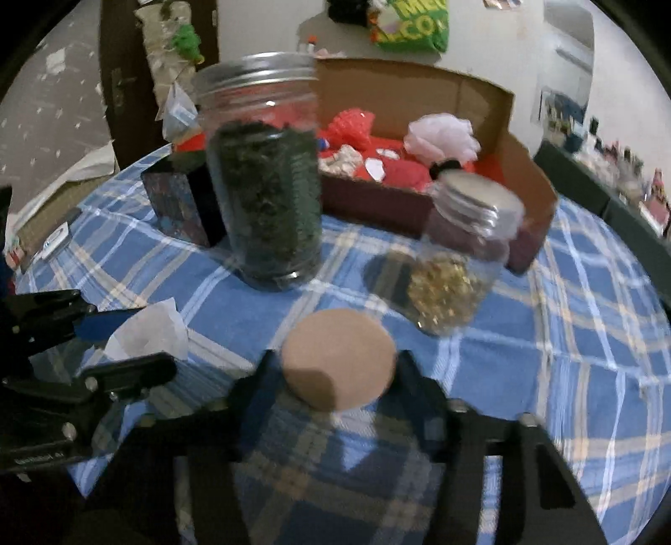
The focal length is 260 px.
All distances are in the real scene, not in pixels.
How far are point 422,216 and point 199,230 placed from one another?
162mm

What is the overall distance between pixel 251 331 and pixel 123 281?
0.134 m

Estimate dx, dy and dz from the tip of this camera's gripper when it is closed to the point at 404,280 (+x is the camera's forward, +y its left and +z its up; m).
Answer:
(0.030, -0.042, 0.043)

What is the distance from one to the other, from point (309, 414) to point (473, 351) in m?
0.091

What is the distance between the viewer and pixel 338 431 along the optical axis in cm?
10.0

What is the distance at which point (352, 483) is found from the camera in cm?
8.4

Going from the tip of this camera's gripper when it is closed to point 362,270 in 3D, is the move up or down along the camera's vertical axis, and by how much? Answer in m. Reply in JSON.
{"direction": "up", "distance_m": 0.050}

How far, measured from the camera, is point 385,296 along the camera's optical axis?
0.495 ft

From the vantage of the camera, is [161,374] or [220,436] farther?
[161,374]

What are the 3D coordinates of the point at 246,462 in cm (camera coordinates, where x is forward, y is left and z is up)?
(8.8, 3.9, -7.4)

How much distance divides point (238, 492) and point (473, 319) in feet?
0.503

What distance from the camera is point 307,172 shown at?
110 mm

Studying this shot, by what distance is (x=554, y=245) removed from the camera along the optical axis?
19.6 centimetres

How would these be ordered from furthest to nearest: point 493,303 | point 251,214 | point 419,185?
point 419,185
point 493,303
point 251,214

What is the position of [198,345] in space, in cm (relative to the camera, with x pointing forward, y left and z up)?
(12.6, 7.6, -3.0)

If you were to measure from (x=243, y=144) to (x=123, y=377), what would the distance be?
4.64 inches

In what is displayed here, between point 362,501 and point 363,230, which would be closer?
point 362,501

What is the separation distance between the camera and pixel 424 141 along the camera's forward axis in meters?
0.260

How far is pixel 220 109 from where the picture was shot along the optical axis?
76 millimetres

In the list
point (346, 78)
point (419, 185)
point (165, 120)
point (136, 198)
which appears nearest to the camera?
point (419, 185)

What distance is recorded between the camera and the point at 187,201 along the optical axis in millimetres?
150

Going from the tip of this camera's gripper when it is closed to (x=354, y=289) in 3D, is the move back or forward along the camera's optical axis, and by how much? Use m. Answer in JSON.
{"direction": "forward", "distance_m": 0.025}

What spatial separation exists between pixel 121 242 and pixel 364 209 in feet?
0.780

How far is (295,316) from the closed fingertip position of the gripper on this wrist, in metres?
0.035

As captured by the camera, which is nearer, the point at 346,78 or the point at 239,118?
the point at 239,118

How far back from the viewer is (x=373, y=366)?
11.3 centimetres

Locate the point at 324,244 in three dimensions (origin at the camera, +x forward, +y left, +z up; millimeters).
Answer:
(179, 8, 33)
